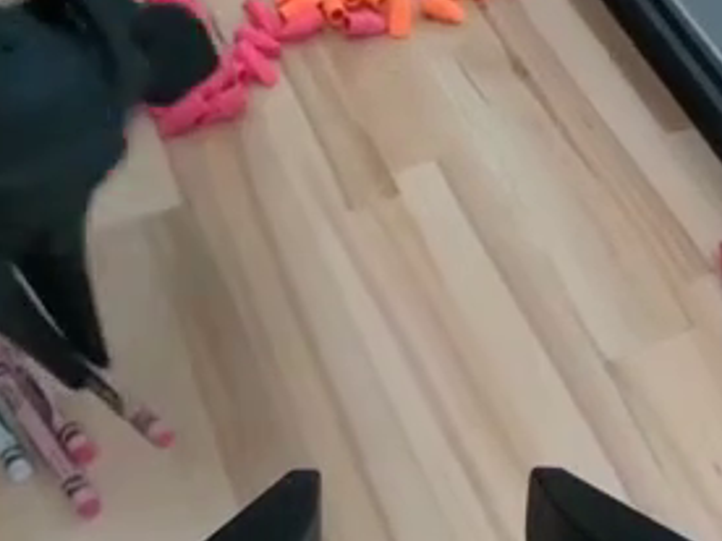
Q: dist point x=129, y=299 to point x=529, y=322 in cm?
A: 17.5 centimetres
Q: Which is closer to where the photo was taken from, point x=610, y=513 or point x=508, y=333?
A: point x=610, y=513
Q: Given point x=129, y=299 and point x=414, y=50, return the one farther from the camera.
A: point x=414, y=50
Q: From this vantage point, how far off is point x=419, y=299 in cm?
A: 37.7 centimetres
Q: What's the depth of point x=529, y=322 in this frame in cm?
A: 37.4 centimetres
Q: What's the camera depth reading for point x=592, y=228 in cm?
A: 40.2 centimetres
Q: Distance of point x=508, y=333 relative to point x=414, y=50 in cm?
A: 17.0 centimetres
